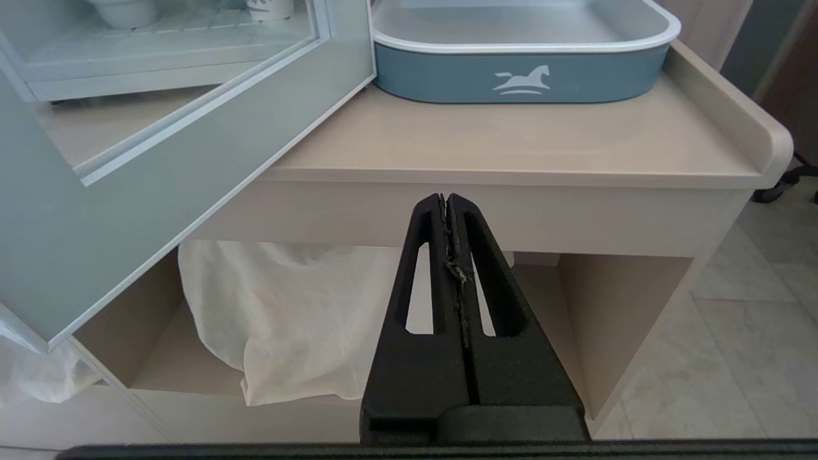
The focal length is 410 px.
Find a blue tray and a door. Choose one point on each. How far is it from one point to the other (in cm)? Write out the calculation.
Blue tray: pixel (521, 57), depth ≈ 40.0 cm
Door: pixel (128, 210), depth ≈ 23.3 cm
Gap in the image plane ≈ 31.3 cm
Depth gap = 40.0 - 23.3 = 16.7 cm
Distance = √(gap in the image plane² + depth gap²) = √(31.3² + 16.7²) = 35.5 cm
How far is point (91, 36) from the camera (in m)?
0.472
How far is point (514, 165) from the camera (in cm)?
35.4
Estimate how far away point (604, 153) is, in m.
0.363
